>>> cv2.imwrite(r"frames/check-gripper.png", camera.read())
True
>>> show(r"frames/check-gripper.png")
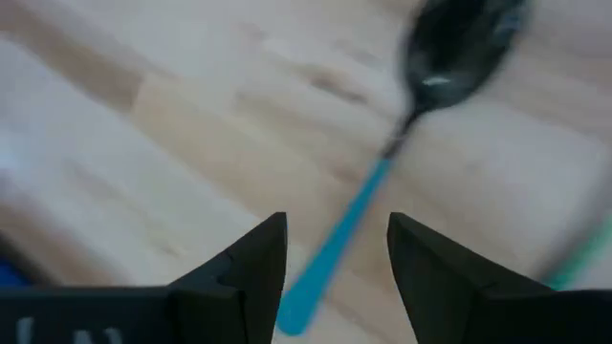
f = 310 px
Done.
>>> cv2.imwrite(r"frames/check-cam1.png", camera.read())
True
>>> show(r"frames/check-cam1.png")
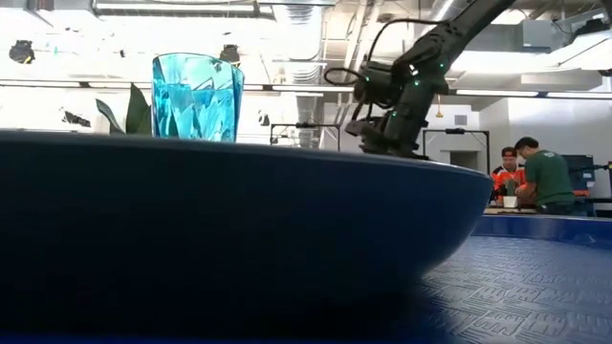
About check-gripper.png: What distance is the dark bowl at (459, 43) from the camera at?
Approx. 133 mm.
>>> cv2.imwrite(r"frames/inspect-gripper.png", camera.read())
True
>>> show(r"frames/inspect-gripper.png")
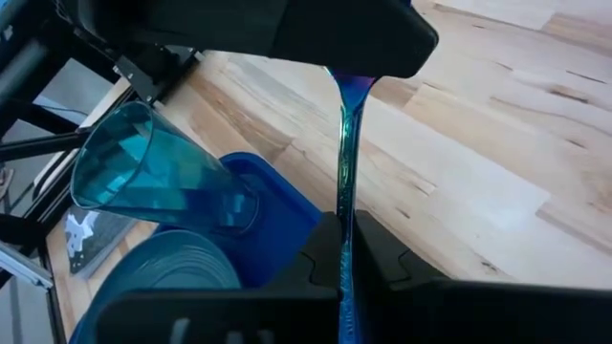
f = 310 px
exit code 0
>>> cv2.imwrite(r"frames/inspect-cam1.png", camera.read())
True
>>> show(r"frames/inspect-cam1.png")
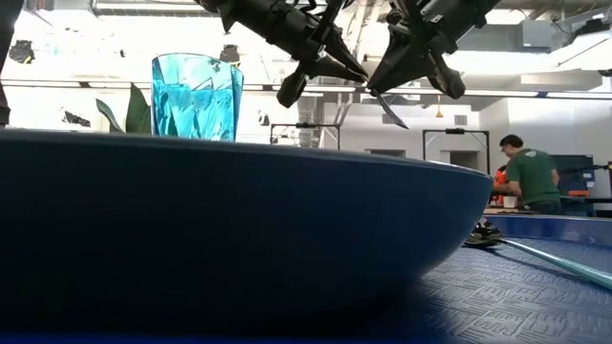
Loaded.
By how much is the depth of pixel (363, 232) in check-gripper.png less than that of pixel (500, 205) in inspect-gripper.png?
87 mm.
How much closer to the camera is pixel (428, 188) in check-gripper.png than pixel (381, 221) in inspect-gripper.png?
137 mm.
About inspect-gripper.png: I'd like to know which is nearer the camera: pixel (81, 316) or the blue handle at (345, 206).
The blue handle at (345, 206).
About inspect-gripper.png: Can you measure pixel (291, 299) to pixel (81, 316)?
Approx. 531 mm.
